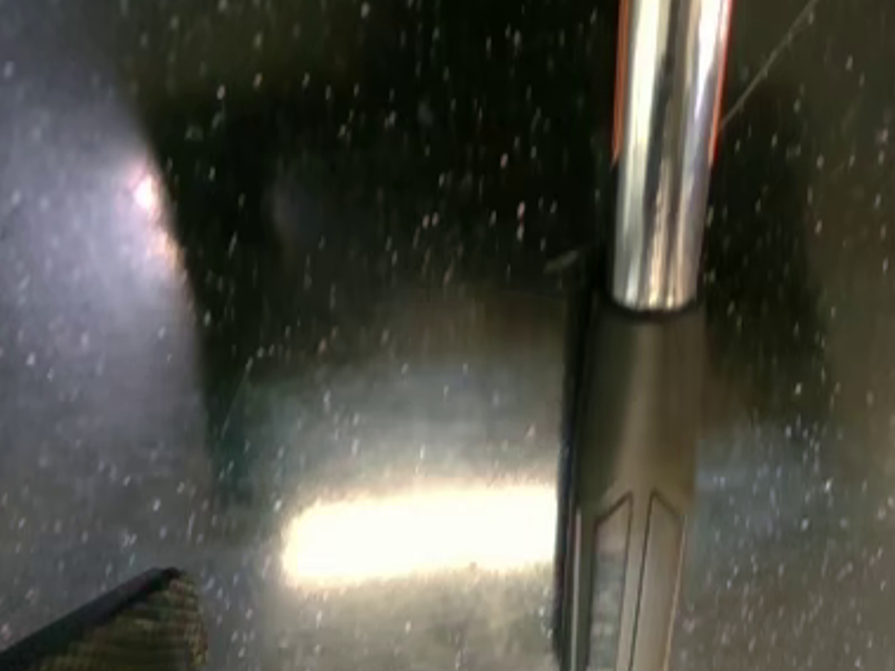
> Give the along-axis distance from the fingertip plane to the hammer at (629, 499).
0.016 m.
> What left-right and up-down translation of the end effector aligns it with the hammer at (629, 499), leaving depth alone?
Right 0.010 m, then up 0.000 m.
